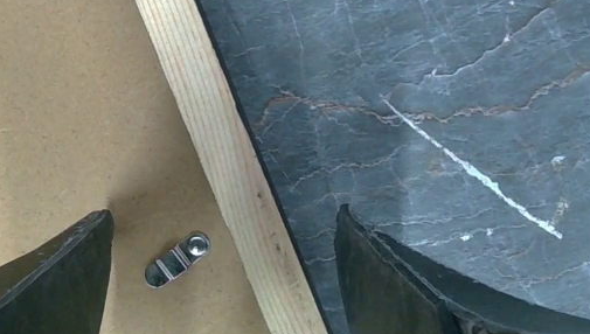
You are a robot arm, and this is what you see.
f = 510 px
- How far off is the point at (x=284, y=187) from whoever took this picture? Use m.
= 0.160
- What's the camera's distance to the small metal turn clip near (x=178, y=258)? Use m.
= 0.158
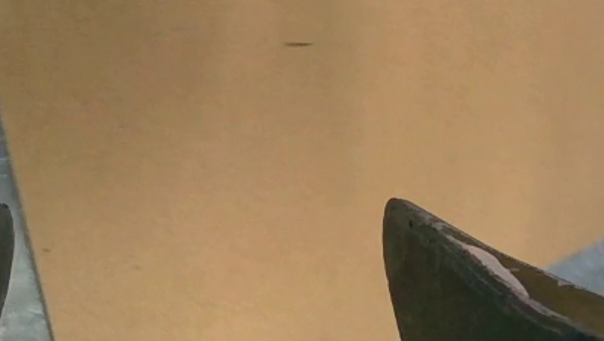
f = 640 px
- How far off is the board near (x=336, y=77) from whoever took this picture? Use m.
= 0.233
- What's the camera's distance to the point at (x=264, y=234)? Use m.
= 0.231
